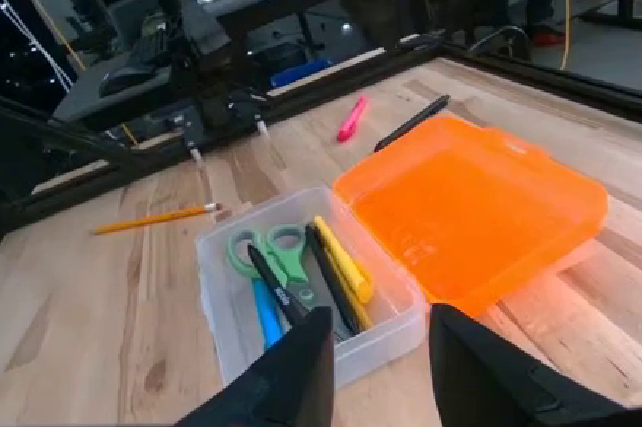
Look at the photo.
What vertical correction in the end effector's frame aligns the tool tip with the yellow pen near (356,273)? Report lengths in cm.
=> It's 9.2 centimeters down in the gripper's frame.
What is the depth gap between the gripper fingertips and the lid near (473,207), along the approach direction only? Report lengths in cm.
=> Roughly 28.1 centimeters ahead of the tips.
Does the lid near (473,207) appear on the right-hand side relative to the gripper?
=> Yes
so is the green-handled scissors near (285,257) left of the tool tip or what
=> Yes
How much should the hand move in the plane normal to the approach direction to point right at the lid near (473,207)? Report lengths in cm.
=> Move 10.4 centimeters right and 5.6 centimeters down.
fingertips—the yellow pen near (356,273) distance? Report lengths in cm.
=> roughly 24.6 centimeters
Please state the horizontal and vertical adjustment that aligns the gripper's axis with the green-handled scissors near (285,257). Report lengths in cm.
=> You'd move 5.2 centimeters left and 9.7 centimeters down.
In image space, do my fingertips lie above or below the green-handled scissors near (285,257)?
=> The fingertips appear below the green-handled scissors near (285,257) in the image.
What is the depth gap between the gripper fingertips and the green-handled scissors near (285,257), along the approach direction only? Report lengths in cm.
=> The green-handled scissors near (285,257) is 27.1 centimeters ahead.
